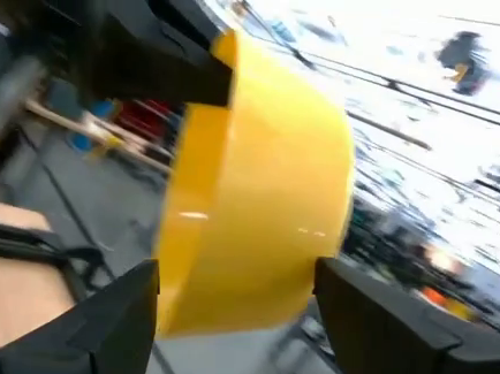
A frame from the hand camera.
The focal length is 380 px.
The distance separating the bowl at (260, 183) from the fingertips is 27 mm.
